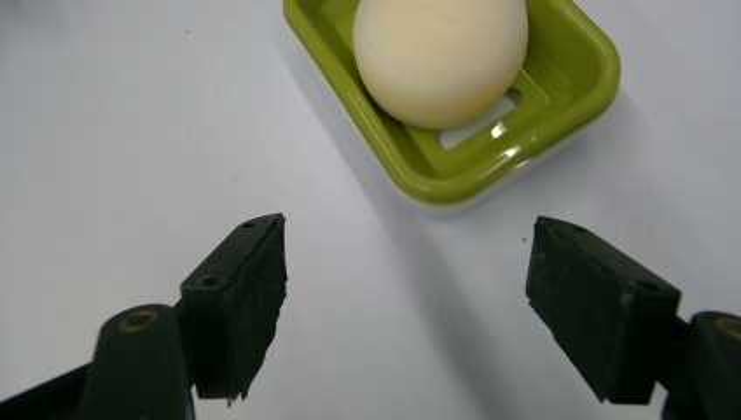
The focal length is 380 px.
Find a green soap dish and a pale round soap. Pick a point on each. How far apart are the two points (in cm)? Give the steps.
Green soap dish: pixel (581, 83), depth ~ 14.5 cm
Pale round soap: pixel (441, 56), depth ~ 13.5 cm
Offset across the image ~ 5.6 cm
Depth offset = 14.5 - 13.5 = 1.0 cm
Total distance = sqrt(offset across the image**2 + depth offset**2) = sqrt(5.6**2 + 1.0**2) = 5.7 cm
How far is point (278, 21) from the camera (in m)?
0.20
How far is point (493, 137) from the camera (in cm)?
16.0
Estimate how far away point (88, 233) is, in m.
0.20
